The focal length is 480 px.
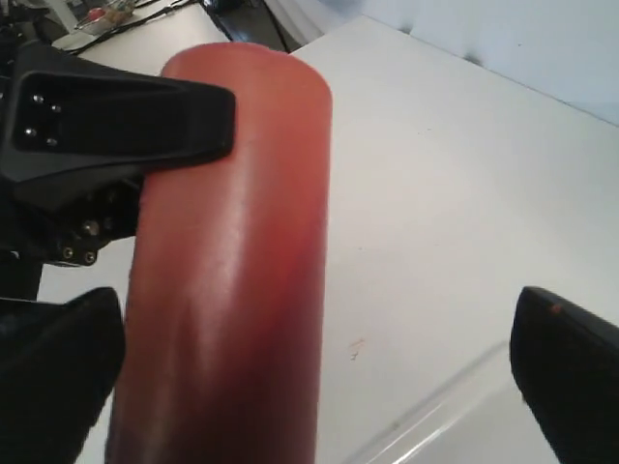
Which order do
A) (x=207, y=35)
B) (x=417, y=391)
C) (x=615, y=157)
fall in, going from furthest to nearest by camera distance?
(x=207, y=35)
(x=615, y=157)
(x=417, y=391)

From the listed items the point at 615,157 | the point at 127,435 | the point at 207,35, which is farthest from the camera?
the point at 207,35

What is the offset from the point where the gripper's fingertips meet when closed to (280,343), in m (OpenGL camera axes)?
(-0.009, -0.003, -0.013)

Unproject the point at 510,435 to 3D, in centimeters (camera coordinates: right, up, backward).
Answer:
(12.8, -14.1, -30.6)

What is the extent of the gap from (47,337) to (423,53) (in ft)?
2.463

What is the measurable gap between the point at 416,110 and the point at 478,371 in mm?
388

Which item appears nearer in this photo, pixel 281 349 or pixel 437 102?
pixel 281 349

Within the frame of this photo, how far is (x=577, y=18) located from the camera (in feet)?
1.501

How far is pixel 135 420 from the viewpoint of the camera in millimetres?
123

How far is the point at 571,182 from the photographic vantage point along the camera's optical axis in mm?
446

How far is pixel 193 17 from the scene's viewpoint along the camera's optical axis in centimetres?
168.1

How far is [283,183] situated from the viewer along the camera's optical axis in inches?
5.66

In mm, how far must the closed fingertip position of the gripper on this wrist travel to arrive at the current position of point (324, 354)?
296

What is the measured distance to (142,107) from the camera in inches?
5.66

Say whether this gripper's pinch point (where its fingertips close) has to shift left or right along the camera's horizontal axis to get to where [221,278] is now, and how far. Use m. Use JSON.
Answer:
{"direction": "left", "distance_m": 0.025}

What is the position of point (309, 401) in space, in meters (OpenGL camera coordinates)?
(0.000, -0.055, -0.141)

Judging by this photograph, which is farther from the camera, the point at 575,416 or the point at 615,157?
the point at 615,157

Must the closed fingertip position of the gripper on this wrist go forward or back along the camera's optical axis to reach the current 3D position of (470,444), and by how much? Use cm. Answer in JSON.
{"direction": "forward", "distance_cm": 19.0}

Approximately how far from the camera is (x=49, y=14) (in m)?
2.040

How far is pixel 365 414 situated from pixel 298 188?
26.1 cm

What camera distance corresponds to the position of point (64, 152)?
145 mm

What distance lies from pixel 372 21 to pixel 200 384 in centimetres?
91.9

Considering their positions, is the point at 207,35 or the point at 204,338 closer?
the point at 204,338

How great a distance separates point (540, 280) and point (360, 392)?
168 millimetres

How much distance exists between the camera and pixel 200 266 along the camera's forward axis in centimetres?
13.0

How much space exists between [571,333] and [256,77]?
110 millimetres

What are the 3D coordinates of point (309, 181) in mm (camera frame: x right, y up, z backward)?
(0, 10, -151)
